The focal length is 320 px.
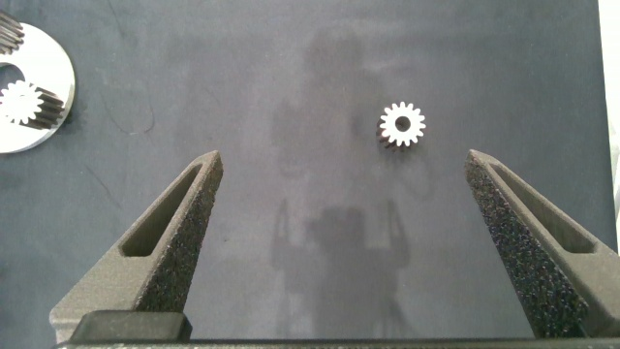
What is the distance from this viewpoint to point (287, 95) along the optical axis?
320 millimetres

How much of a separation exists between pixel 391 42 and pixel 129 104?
0.915 ft

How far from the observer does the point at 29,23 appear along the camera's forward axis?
337 millimetres

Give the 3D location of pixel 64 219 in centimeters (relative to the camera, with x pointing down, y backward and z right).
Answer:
(4.5, -31.6, -25.3)

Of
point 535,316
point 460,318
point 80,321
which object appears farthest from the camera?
point 460,318

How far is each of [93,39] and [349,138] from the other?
292 mm

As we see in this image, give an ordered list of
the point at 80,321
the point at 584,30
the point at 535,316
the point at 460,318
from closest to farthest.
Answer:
the point at 80,321, the point at 535,316, the point at 460,318, the point at 584,30

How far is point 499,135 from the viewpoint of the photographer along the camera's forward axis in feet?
1.018

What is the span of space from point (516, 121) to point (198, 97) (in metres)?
0.323

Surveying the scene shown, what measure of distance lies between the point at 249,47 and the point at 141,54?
0.375 ft

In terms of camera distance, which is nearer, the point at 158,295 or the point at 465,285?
the point at 158,295

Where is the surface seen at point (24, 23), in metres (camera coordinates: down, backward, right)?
(-0.159, -0.331, -0.305)

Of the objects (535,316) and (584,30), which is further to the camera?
(584,30)

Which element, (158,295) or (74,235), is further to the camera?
(74,235)

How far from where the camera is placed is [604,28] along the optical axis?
318mm

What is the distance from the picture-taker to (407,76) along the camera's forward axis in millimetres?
318

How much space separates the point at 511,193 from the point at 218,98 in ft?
0.946

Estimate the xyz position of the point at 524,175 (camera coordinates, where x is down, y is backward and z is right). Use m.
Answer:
(0.001, -0.306, 0.206)

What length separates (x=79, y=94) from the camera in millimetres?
327

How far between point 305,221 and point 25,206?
286mm

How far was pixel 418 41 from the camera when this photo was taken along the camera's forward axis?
0.322 metres

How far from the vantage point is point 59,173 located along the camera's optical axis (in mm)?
320

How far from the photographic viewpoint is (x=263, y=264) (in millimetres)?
306
